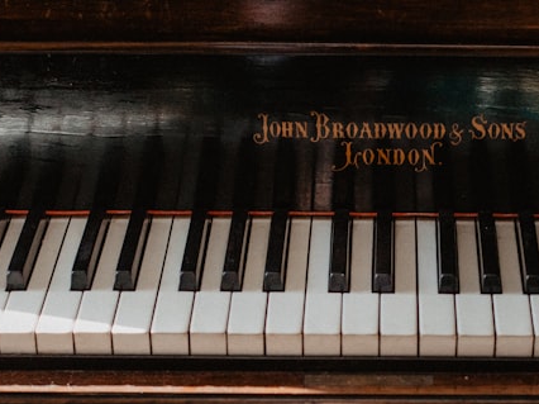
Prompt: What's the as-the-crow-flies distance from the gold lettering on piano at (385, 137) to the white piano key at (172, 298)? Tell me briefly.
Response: 171 mm or so.

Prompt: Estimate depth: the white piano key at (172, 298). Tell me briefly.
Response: Depth: 1074 mm.

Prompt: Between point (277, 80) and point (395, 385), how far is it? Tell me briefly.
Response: Looks like 204 mm.

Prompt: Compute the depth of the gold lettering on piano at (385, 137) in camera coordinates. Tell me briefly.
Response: Estimated at 1095 mm.

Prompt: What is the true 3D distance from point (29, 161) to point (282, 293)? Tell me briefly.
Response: About 189 mm.

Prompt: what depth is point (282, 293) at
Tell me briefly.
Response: About 1080 mm.

